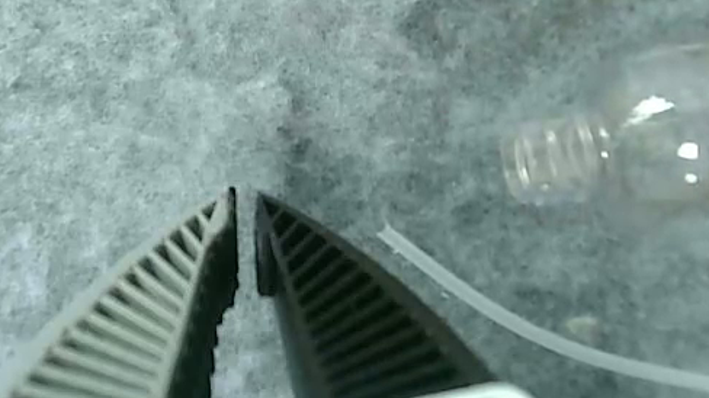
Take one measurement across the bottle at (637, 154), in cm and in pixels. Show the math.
True span ≈ 4.1 cm
Endpoints: (637, 55), (637, 225)
Span in pixels = 225 − 55 = 170 px
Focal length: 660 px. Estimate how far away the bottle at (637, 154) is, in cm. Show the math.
Distance = focal length × true span / span in pixels = 660 × 4.1 / 170 = 15.9 cm
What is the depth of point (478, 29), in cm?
16.7
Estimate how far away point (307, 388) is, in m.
0.088
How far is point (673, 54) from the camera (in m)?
0.161
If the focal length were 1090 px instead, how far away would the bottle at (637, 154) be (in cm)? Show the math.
Distance = focal length × true span / span in pixels = 1090 × 4.1 / 170 = 26.3 cm
